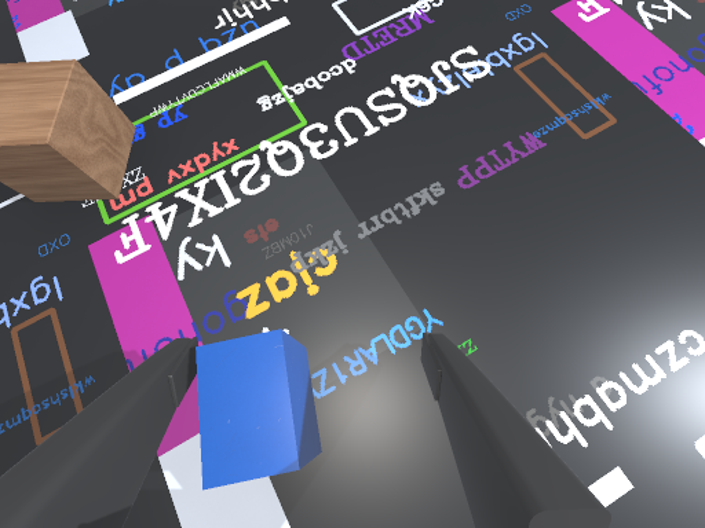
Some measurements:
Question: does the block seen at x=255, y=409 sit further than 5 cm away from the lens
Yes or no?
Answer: Yes.

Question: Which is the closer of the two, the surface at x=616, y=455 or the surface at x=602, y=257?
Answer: The surface at x=616, y=455.

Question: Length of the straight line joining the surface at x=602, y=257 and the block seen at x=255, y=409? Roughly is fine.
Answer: 16 cm.

